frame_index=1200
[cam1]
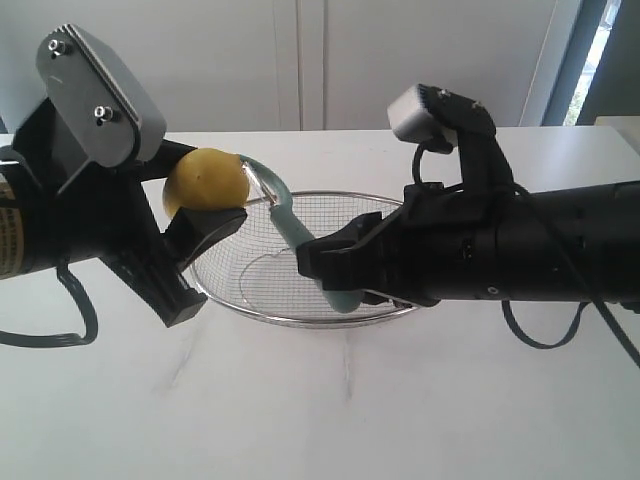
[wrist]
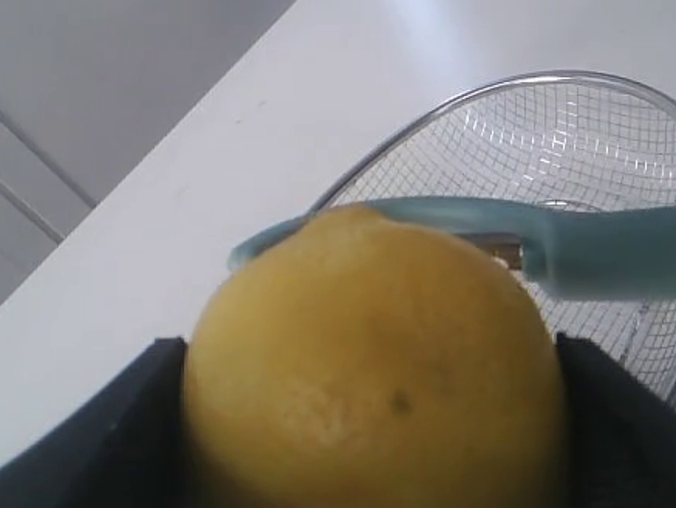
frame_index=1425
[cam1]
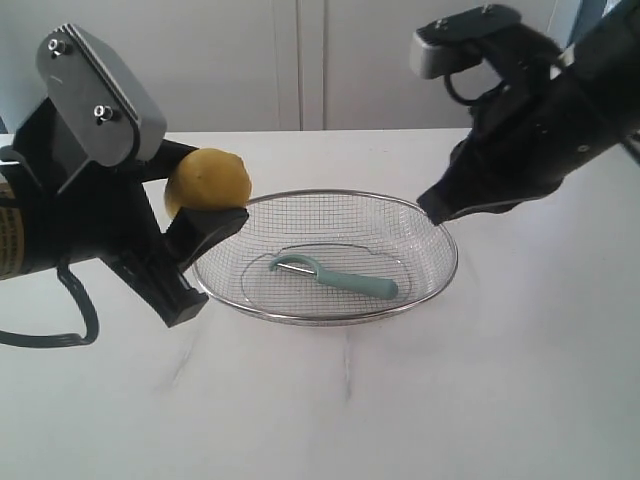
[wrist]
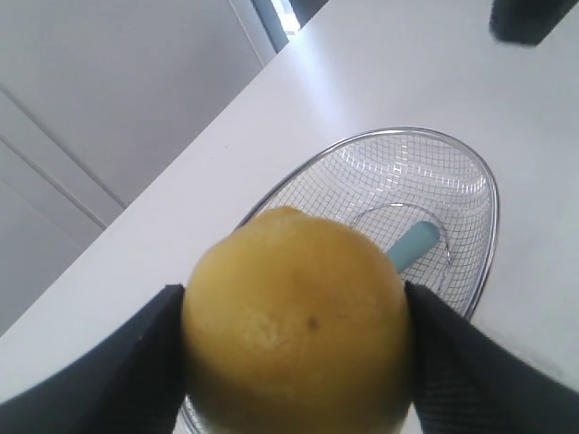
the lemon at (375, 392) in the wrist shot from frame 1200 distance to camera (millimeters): 91
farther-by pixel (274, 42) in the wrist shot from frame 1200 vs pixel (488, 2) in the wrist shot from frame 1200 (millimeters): 123
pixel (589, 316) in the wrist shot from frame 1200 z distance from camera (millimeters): 368
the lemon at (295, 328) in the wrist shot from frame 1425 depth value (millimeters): 90
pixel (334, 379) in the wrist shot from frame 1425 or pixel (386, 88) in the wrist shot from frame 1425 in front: pixel (334, 379) in the wrist shot from frame 1425
